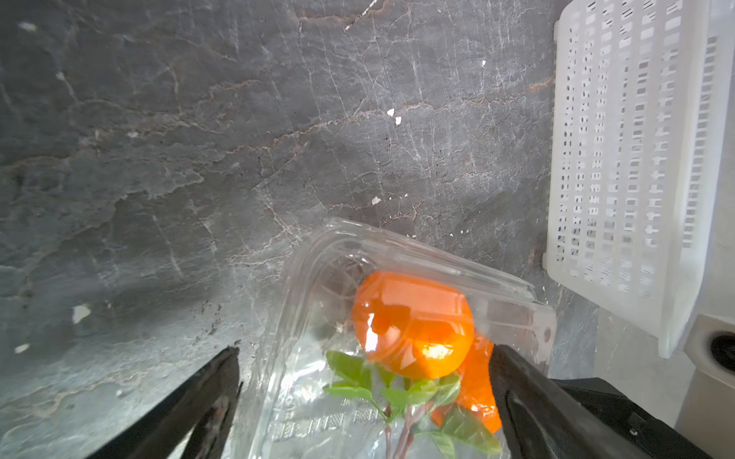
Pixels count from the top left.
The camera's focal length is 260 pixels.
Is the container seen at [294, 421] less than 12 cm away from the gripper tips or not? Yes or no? yes
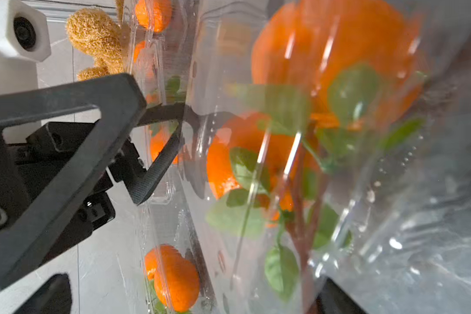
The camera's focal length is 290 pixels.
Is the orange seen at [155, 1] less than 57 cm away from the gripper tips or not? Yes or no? yes
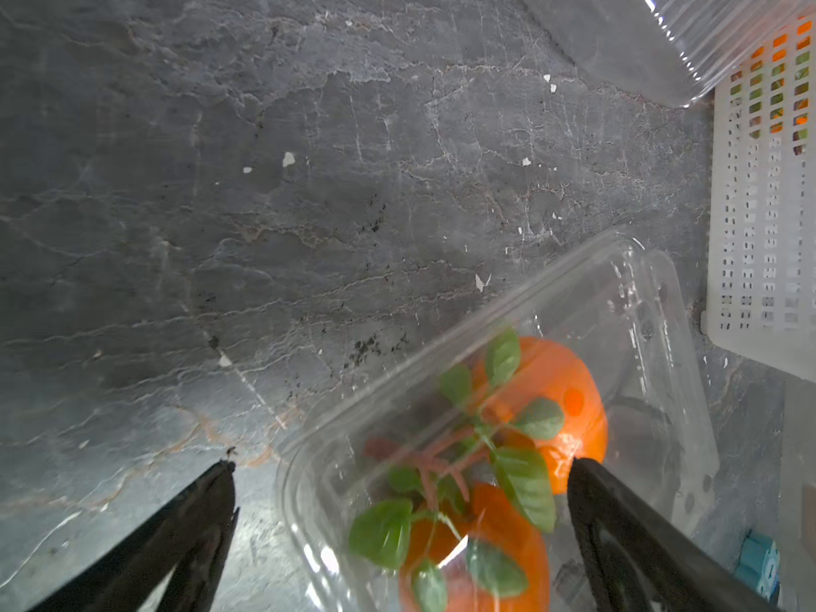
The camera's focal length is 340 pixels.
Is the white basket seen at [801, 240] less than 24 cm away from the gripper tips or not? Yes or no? no
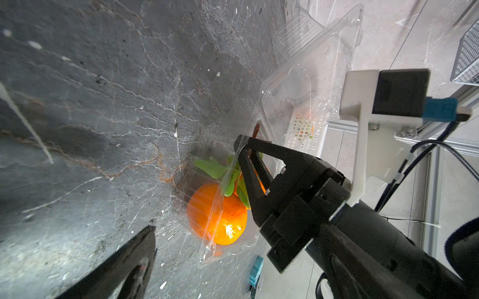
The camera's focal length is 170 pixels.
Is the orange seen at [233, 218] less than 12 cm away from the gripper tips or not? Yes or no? yes
